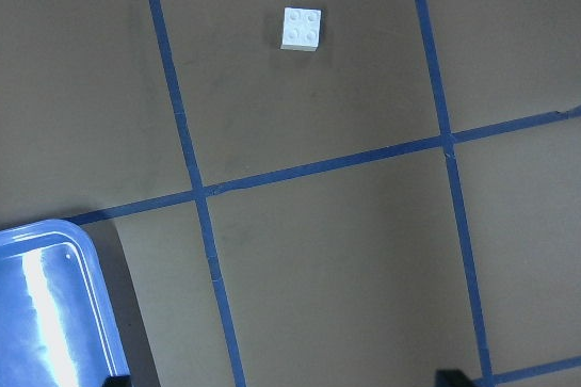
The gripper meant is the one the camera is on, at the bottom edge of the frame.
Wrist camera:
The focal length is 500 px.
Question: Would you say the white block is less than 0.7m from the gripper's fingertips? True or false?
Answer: true

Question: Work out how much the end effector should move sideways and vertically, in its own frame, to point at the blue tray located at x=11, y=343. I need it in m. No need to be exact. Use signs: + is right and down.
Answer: -0.24, 0.11

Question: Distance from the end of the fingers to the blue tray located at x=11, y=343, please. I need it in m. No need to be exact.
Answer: 0.40

